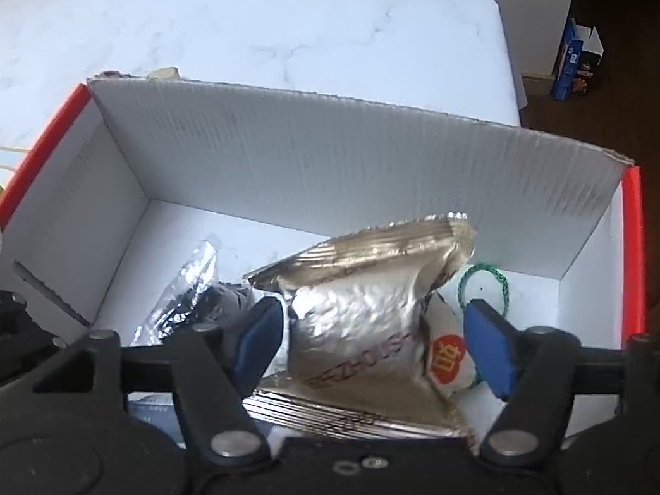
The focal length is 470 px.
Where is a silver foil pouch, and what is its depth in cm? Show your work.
Location: (356, 293)
Opposite edges: (356, 233), (388, 375)
Apparent size = √((388 - 356)² + (375 - 233)²) = 146 px
Physical size ≈ 4.6 cm
Distance from the camera = focal length × physical size / apparent size = 470 × 4.6 / 146 = 14.8 cm
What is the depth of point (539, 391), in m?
0.072
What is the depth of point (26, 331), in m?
0.146
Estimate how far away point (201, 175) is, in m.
0.265
